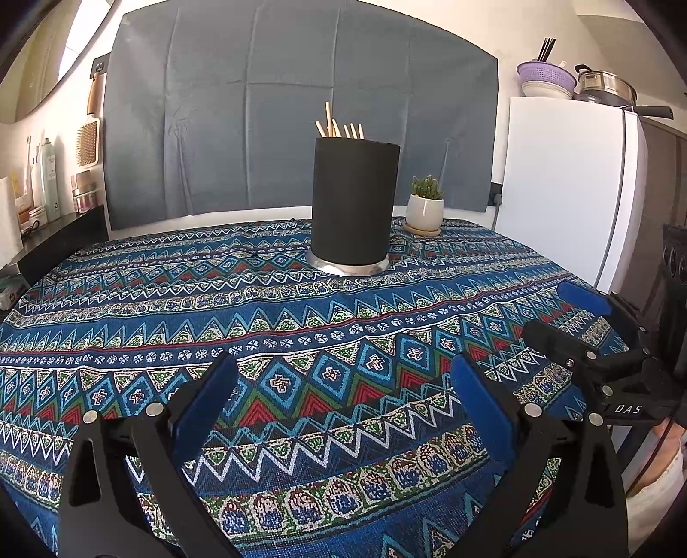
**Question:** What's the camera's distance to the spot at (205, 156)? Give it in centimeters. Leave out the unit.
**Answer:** 49

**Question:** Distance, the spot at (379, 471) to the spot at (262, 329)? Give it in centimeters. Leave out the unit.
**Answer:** 15

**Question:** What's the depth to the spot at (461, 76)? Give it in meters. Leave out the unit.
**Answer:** 0.58

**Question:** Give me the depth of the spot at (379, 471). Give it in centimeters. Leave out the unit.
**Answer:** 11

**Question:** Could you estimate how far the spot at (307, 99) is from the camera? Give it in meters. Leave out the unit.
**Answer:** 0.51

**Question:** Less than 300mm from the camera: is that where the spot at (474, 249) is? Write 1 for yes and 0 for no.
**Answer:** 0

